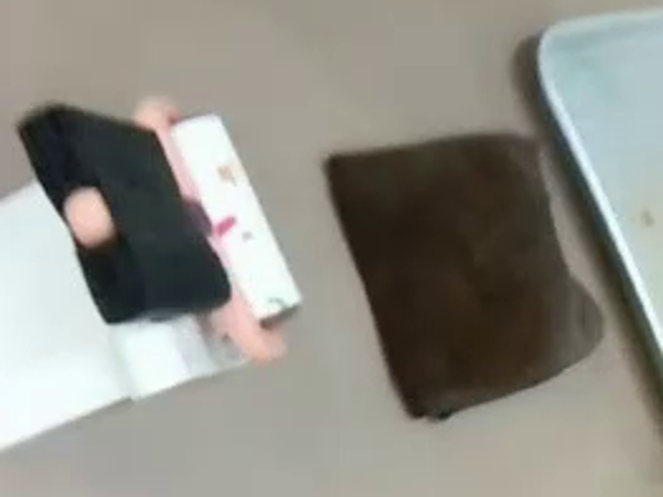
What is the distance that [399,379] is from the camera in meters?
0.519

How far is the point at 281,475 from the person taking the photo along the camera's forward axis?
0.467m

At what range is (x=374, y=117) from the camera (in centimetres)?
57.6

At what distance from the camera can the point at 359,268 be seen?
20.88 inches

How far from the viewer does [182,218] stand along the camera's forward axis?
361 millimetres

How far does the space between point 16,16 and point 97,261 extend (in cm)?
23.7

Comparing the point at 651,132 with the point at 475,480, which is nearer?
the point at 475,480

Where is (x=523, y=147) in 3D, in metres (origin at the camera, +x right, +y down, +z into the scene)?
(0.133, -0.071, 0.622)

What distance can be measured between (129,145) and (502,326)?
29.2 centimetres

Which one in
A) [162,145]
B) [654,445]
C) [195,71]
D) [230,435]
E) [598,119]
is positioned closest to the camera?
[162,145]

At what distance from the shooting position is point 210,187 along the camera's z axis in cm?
43.0

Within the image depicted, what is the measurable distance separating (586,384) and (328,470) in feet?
0.698

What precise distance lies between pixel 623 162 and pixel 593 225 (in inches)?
2.99

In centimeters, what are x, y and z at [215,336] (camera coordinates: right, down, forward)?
(-5.2, 4.0, 41.0)

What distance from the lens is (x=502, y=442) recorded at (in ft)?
1.799

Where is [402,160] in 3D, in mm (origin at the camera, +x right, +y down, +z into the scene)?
(44, -55, 565)

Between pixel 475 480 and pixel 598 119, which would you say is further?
pixel 598 119

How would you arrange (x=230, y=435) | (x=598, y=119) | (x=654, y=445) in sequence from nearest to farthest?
1. (x=230, y=435)
2. (x=654, y=445)
3. (x=598, y=119)

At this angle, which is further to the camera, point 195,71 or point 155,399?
point 195,71

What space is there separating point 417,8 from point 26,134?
0.390 metres

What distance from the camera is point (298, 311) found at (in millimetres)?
503

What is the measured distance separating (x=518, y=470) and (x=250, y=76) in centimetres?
29.0

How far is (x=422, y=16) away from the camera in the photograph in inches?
24.87
